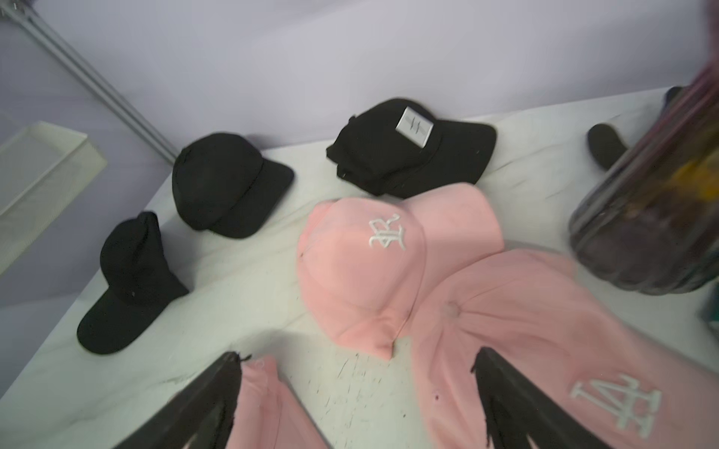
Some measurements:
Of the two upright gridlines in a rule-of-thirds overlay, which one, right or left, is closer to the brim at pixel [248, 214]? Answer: left
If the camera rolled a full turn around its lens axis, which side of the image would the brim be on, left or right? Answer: left
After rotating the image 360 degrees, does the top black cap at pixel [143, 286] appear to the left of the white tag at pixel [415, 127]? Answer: yes
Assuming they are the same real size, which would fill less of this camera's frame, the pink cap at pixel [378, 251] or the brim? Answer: the brim
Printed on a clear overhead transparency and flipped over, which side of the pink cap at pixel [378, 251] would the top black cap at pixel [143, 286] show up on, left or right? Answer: right
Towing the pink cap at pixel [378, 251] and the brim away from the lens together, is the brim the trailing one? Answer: no
